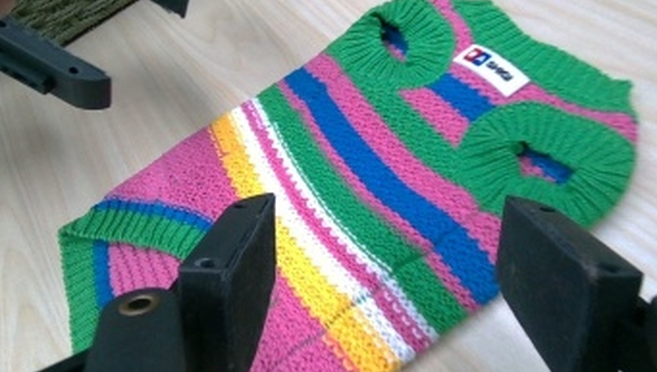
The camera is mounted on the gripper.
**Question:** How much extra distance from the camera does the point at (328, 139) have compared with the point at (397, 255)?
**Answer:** 4.1cm

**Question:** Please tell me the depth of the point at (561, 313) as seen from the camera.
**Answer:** 7.3cm

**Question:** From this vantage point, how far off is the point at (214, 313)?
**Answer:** 7.0cm

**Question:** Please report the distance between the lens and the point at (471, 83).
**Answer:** 20.0cm

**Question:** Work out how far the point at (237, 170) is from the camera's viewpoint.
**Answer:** 21.5cm

